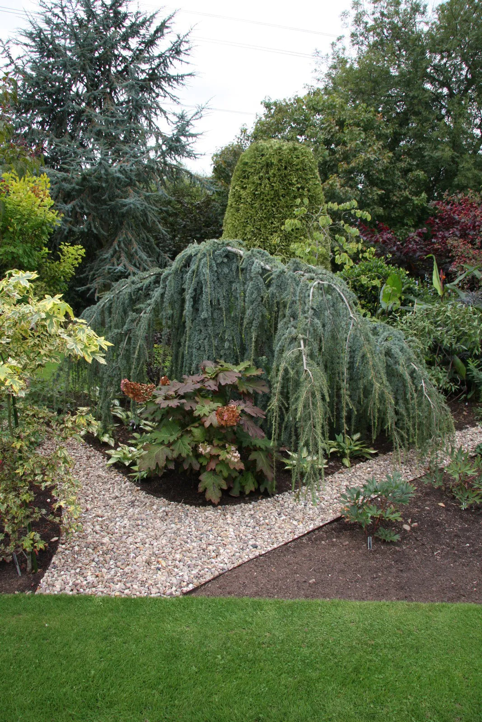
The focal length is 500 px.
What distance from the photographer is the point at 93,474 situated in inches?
166

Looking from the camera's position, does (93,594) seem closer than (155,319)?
Yes

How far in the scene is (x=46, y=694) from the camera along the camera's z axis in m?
2.07

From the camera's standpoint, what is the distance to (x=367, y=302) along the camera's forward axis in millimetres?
7461

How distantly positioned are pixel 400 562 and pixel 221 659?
4.28 feet

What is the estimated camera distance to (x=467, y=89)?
1711cm

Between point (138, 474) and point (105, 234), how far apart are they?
26.3 feet

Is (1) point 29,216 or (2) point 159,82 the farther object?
(2) point 159,82

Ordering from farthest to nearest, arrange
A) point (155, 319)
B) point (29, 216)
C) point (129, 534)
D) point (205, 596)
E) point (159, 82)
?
point (159, 82)
point (29, 216)
point (155, 319)
point (129, 534)
point (205, 596)

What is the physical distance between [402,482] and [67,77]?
11.7 m

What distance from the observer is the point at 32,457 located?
2.81 m

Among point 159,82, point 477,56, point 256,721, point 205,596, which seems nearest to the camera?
point 256,721

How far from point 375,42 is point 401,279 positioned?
1454 centimetres

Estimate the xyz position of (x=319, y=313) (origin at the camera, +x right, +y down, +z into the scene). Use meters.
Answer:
(0.51, -0.31, 3.25)

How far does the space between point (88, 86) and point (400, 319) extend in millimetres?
9585

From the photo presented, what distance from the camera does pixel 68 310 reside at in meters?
2.76

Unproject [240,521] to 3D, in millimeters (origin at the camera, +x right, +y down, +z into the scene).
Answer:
(-6, 1109, 3447)

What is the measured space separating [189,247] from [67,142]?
8.64m

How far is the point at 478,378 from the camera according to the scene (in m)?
5.67

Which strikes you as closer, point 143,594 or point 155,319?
point 143,594

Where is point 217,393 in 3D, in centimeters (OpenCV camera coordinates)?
(-18, 25, 378)

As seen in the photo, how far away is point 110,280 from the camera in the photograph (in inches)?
416

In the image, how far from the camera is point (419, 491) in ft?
12.9
